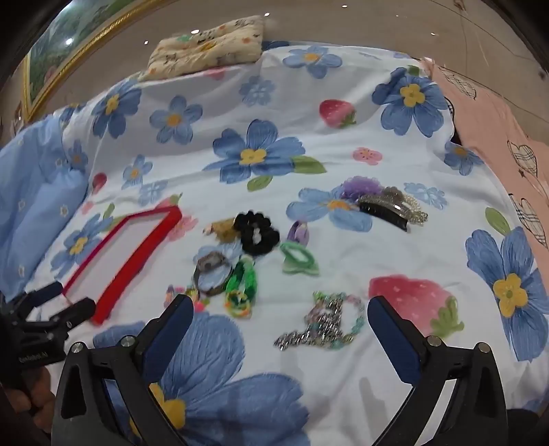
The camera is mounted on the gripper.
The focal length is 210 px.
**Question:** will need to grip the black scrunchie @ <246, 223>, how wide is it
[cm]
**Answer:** 5 cm

